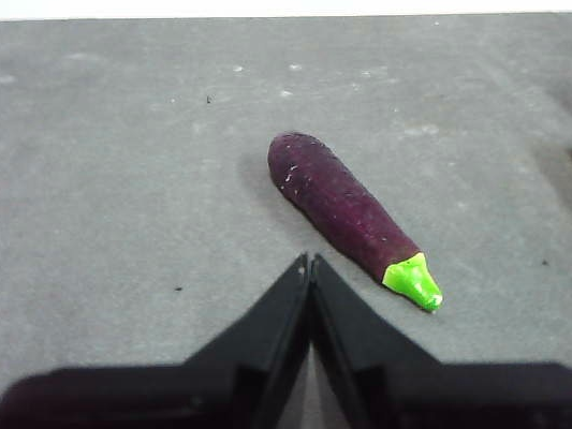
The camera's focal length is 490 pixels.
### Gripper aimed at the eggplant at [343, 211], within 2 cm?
no

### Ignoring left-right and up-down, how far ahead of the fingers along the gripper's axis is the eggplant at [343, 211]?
Still 14.4 cm.

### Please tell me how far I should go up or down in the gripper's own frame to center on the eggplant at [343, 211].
Move the gripper 5.0 cm down.

